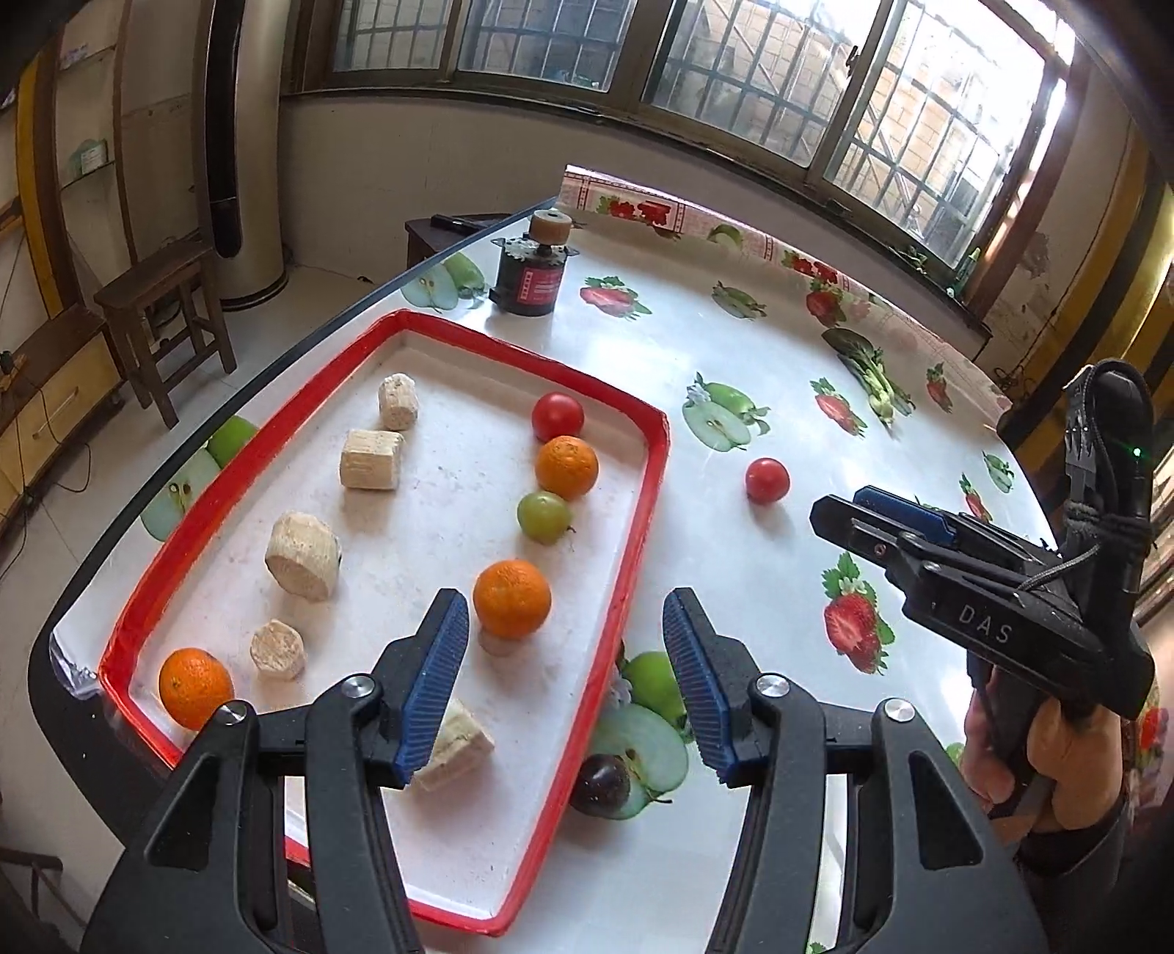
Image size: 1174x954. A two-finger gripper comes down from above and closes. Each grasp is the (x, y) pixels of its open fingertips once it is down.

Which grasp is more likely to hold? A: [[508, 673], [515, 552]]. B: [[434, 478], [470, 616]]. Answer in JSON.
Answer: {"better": "A", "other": "finger_hits_object"}

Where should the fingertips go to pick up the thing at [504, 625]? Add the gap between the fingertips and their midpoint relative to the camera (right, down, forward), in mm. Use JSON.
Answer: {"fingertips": [[451, 588], [564, 630]], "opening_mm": 56, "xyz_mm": [-27, 60, 204]}

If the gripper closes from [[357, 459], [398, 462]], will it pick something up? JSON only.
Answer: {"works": false, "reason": "too_narrow"}

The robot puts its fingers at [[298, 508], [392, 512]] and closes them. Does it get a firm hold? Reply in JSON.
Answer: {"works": false, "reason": "misses"}

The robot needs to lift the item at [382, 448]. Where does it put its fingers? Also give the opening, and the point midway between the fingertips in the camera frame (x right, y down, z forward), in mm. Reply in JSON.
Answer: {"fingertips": [[329, 468], [420, 476]], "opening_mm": 52, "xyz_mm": [-104, -5, 232]}

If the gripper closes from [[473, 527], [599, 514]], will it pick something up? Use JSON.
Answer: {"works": true}

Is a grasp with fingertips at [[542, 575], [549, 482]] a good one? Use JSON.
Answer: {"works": false, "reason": "blocked"}

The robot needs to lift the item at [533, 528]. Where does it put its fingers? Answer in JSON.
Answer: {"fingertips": [[503, 517], [577, 531]]}

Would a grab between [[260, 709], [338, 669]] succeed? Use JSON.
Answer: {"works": false, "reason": "slips"}

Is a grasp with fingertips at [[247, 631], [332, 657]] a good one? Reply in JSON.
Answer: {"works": true}

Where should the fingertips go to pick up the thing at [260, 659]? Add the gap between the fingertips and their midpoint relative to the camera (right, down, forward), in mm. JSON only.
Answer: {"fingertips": [[256, 695], [315, 619]], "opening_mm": 47, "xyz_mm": [-124, 78, 162]}

